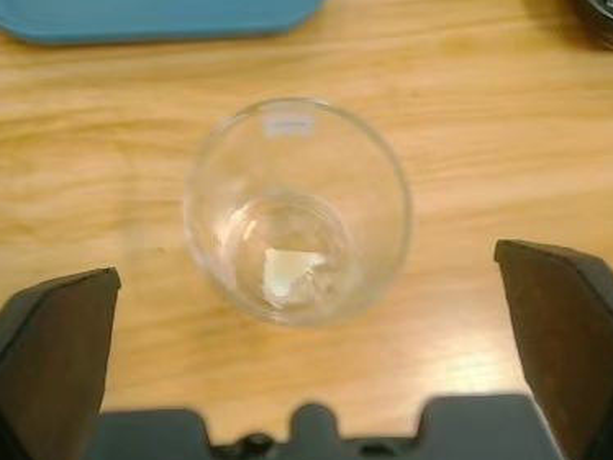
### How long would a straight line from pixel x=131, y=167 to pixel x=233, y=396 be? (Unit: inches) Use a full sentence.
A straight line from pixel x=131, y=167 to pixel x=233, y=396 would be 4.7 inches long.

### depth of pixel x=95, y=352
(Unit: inches) Use a full sentence.
Pixel x=95, y=352 lies at roughly 4.2 inches from the camera.

### How far back from pixel x=45, y=457 is pixel x=131, y=167 along the optical axis? (Unit: inches) Use a full sentence.
Pixel x=131, y=167 is more remote from the camera than pixel x=45, y=457 by 6.3 inches.

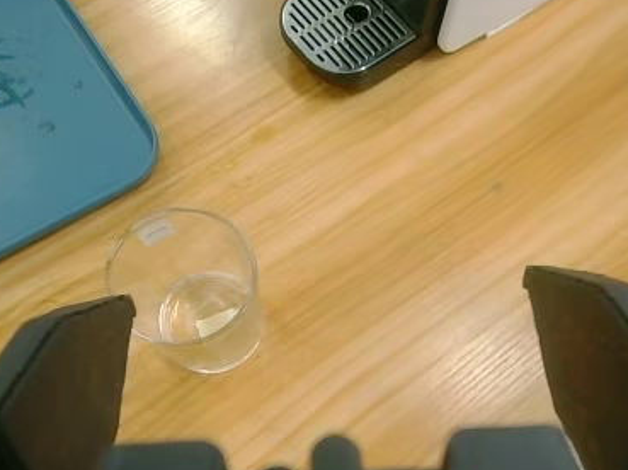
### How long would a straight line from pixel x=116, y=338 to pixel x=518, y=235 be? (Unit: inches) Use a full sentence.
A straight line from pixel x=116, y=338 to pixel x=518, y=235 would be 11.9 inches long.

### depth of pixel x=116, y=338
(Unit: inches) Use a full sentence.
Pixel x=116, y=338 lies at roughly 4.3 inches from the camera.

### How far back from pixel x=606, y=445 is pixel x=137, y=251 along the optical axis? (Unit: inches) Use a full sentence.
Pixel x=137, y=251 is more remote from the camera than pixel x=606, y=445 by 8.1 inches.

